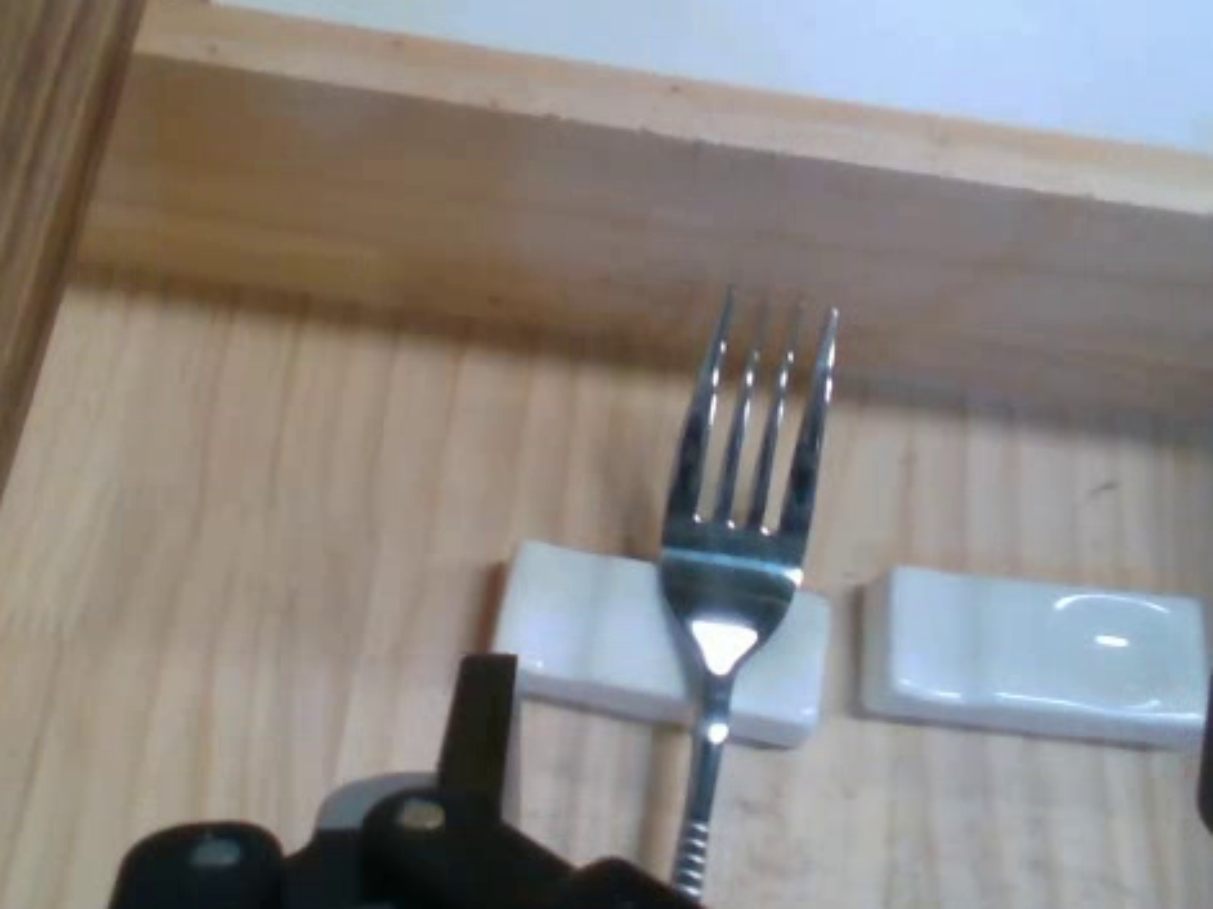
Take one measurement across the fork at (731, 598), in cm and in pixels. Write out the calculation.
Actual span: about 2.8 cm
Edge pixels: (664, 586), (785, 608)
Apparent span = sqrt((785 - 664)^2 + (608 - 586)^2) = 123 px
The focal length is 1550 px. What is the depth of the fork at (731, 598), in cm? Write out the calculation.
Distance from the camera = focal length * actual span / apparent span = 1550 * 2.8 / 123 = 35.3 cm
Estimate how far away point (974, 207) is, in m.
0.327
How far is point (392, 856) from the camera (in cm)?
12.6
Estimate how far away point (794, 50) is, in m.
0.450
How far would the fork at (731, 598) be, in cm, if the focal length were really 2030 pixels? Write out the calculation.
Distance from the camera = focal length * actual span / apparent span = 2030 * 2.8 / 123 = 46.2 cm
